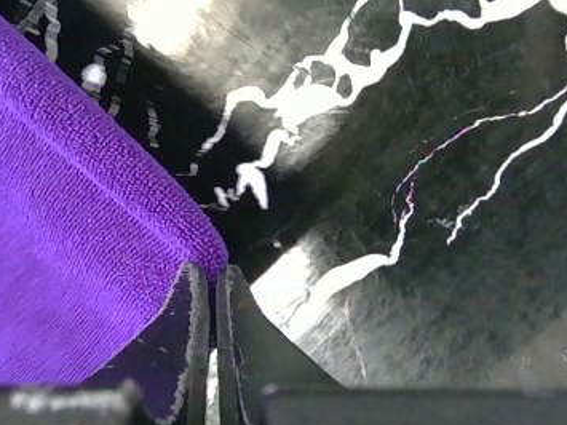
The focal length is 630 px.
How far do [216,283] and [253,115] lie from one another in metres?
0.058

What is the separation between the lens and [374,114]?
0.162 meters

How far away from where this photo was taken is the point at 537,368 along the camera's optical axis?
169 millimetres

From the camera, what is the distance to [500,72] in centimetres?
15.3

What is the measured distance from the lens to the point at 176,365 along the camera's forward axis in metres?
0.086

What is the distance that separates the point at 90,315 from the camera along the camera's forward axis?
0.566 feet

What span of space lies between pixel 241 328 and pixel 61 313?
0.311ft

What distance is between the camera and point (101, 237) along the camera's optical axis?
15.9 centimetres

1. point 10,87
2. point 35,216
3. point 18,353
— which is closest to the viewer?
point 10,87

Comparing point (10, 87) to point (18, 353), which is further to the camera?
point (18, 353)

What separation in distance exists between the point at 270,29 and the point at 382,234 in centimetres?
6.2

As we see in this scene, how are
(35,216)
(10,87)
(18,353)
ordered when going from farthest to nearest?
1. (18,353)
2. (35,216)
3. (10,87)

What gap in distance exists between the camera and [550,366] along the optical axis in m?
0.168

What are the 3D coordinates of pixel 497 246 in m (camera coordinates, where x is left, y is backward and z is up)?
(-0.053, -0.163, -0.009)

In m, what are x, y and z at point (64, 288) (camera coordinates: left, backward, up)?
(0.062, -0.172, -0.021)

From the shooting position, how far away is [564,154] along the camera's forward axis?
0.504 ft

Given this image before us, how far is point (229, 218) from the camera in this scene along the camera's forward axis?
181 mm

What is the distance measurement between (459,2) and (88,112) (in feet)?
0.301

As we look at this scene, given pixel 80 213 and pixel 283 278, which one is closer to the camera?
pixel 80 213

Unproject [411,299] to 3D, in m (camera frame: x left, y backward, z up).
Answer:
(-0.034, -0.173, -0.023)

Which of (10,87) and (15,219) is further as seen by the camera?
(15,219)

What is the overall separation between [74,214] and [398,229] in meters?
0.085

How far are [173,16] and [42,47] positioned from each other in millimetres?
45
